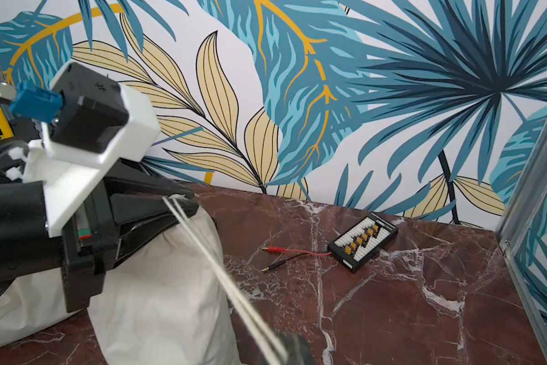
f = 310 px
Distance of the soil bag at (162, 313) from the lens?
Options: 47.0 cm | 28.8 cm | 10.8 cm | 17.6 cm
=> 28.8 cm
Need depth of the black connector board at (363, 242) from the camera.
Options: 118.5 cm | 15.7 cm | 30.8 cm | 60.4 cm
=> 60.4 cm
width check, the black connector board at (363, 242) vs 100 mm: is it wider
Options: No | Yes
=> No
